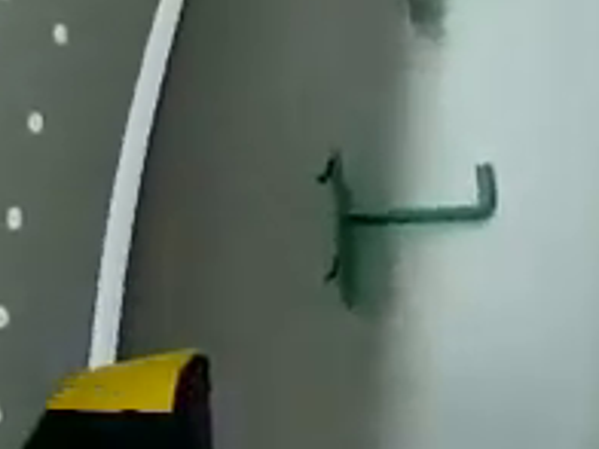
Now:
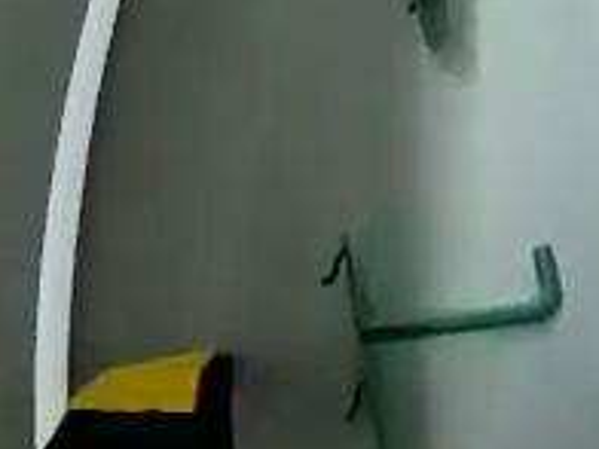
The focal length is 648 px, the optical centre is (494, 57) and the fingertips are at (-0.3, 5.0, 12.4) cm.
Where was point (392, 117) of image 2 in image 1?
[380, 69]
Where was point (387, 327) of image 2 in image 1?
[363, 215]
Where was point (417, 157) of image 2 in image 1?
[396, 97]
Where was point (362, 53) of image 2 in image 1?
[358, 23]
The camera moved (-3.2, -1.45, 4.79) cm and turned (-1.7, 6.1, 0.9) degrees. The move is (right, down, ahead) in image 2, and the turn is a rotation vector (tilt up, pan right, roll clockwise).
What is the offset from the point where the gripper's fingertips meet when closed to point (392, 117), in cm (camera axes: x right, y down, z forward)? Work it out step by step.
Same point in image 1: (380, 69)
Lens distortion: small
Without the rotation = (380, 69) rotated by (1.7, -6.1, -0.9) degrees = (307, 52)
Shift in x = 307 - 392 = -85 px
Pixels from centre = 307 - 494 = -187 px
Depth = (focal length * move right - pixels from centre * move ahead) / shift = (648 * (-3.2) - (-187) * 4.79) / (-85) = (-2073.6 - (-895.73)) / (-85) = -1177.87 / (-85) = 13.9 cm
Right of the camera = (x - centre x) * depth / focal length = (392 - 494) * 13.9 / 648 = -2.2 cm
Down from the camera = (y - centre y) * depth / focal length = (117 - 57) * 13.9 / 648 = 1.3 cm
Offset = (right, down, depth) - fingertips = (-2.2, 1.3, 13.9) - (-0.3, 5.0, 12.4) = (-1.9, -3.7, 1.5) cm
Between the fingers? no
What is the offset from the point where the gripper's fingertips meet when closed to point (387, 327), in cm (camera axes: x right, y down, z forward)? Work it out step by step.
Same point in image 1: (363, 215)
Lens distortion: too large to triangulate
Depth by eye ≈ 12.2 cm
Right of the camera ≈ -2.2 cm
Down from the camera ≈ 5.5 cm
Offset = (right, down, depth) - fingertips = (-2.2, 5.5, 12.2) - (-0.3, 5.0, 12.4) = (-1.9, 0.5, -0.2) cm
Between the fingers? yes
